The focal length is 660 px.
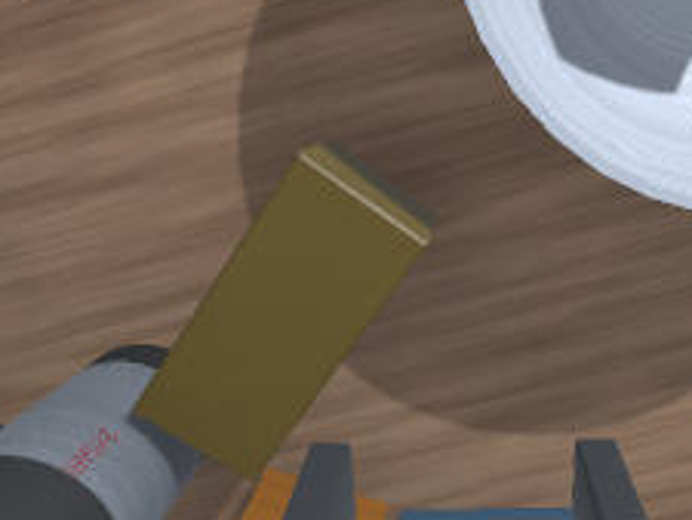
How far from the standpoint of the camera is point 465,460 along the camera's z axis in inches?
8.67

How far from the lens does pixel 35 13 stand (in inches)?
8.21

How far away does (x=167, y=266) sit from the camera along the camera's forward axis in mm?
220

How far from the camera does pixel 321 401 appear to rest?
223 millimetres

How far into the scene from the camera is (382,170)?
20.2cm

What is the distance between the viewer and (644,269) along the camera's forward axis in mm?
195

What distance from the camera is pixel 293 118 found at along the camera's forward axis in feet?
0.666
